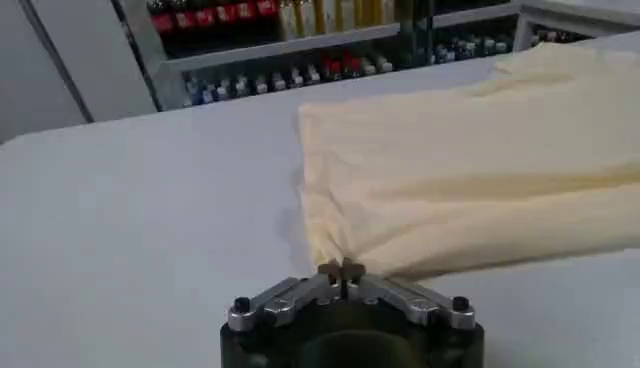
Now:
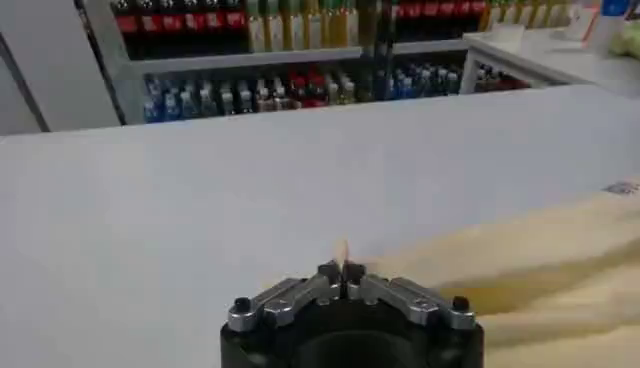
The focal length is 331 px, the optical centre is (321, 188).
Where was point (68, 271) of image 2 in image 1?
[99, 254]
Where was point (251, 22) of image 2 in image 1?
[282, 8]
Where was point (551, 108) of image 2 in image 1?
out of view
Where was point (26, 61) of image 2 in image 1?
[79, 73]
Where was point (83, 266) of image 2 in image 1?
[113, 248]
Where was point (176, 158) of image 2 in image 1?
[209, 139]
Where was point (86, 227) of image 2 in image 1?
[118, 210]
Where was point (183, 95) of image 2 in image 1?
[219, 90]
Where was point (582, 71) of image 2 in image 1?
out of view
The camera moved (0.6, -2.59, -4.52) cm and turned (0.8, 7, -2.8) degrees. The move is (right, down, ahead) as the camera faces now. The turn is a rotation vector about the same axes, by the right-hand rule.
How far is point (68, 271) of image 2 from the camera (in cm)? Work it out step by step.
Same point in image 1: (99, 254)
Lens distortion: small
Without the rotation = (99, 254) rotated by (-0.8, -7, 2.8) degrees = (30, 252)
Shift in x = 30 − 68 = -38 px
Pixels from centre = 30 − 321 = -291 px
Depth = (focal length × move right − pixels from centre × move ahead) / shift = (331 × 0.6 − (-291) × (-4.52)) / (-38) = (198.6 − 1315.32) / (-38) = -1116.72 / (-38) = 29.4 cm
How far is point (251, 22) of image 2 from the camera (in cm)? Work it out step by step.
Same point in image 1: (282, 8)
Lens distortion: small
Without the rotation = (282, 8) rotated by (-0.8, -7, 2.8) degrees = (250, 8)
Shift in y = 8 − 22 = -14 px
Pixels from centre = 8 − 188 = -180 px
Depth = (focal length × move down − pixels from centre × move ahead) / shift = (331 × (-2.59) − (-180) × (-4.52)) / (-14) = (-857.29 − 813.6) / (-14) = -1670.89 / (-14) = 119.3 cm
